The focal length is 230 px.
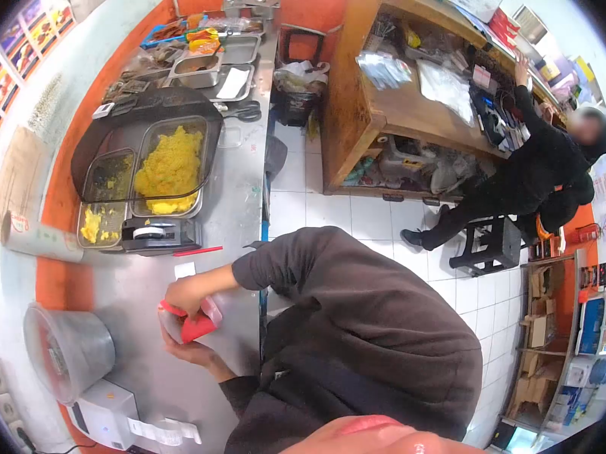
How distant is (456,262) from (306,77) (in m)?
1.713

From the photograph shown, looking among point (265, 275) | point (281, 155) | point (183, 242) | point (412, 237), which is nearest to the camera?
point (265, 275)

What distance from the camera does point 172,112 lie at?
565 millimetres

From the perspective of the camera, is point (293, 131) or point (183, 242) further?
point (293, 131)

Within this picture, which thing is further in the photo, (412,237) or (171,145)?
(412,237)

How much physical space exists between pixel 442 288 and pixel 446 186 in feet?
2.559

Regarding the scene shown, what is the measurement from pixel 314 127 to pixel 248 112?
100.7 cm

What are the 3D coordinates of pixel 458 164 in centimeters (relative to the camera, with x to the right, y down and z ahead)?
(102.9, -41.0, 123.7)

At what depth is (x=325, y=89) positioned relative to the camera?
133.7 centimetres

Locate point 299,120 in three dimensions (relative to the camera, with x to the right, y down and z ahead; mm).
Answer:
(-23, -745, 1504)

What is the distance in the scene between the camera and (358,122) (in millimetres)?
852

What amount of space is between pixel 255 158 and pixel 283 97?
0.955 meters

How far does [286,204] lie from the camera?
1.486m

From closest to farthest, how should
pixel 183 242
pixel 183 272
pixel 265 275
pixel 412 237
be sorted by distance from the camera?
pixel 265 275
pixel 183 242
pixel 183 272
pixel 412 237

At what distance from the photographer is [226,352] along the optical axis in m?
0.498

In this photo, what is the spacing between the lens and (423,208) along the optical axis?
5.149 ft

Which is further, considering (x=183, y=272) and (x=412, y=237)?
(x=412, y=237)

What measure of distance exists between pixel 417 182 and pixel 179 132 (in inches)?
56.01

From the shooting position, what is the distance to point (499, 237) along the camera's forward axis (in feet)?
4.925

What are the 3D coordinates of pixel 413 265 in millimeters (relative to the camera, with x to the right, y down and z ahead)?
(772, 268, 1481)

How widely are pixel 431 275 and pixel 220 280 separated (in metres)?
1.618

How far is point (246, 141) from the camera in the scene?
2.019ft

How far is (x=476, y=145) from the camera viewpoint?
0.858m
